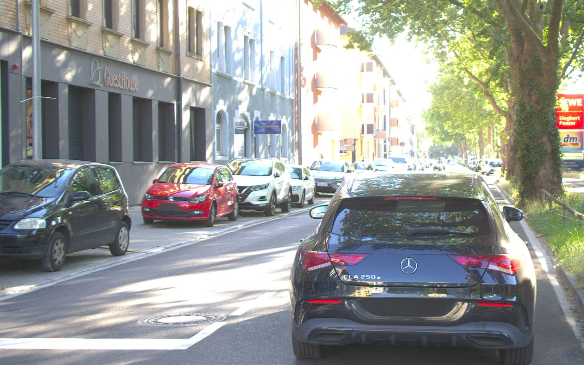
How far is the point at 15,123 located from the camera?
23.0m

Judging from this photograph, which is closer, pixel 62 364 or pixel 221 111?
pixel 62 364

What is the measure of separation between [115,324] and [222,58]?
31771 millimetres

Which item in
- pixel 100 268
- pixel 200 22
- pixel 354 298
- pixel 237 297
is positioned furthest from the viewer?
pixel 200 22

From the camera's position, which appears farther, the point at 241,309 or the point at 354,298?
the point at 241,309

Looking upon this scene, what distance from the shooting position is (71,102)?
26183 millimetres

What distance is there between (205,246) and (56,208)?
471 cm

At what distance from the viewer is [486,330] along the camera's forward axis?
657 cm

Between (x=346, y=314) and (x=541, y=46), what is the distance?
79.5 feet

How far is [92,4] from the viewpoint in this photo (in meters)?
28.0

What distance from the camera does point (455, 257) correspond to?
666cm

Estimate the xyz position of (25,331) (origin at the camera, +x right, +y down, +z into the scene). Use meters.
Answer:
(-2.51, 1.43, 9.86)

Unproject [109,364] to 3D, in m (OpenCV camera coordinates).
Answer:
(-1.38, 1.41, 7.98)

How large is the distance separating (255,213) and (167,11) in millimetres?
9067

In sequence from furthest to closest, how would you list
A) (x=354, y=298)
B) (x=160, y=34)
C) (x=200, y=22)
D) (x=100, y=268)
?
(x=200, y=22) > (x=160, y=34) > (x=100, y=268) > (x=354, y=298)

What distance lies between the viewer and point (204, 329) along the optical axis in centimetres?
934

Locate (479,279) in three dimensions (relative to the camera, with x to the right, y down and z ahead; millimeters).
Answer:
(1207, 633, 6633)

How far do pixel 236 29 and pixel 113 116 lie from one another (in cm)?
1601

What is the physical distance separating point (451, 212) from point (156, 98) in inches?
1056

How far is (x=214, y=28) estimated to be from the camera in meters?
39.6

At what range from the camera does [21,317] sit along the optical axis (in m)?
10.7

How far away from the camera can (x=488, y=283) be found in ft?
22.1
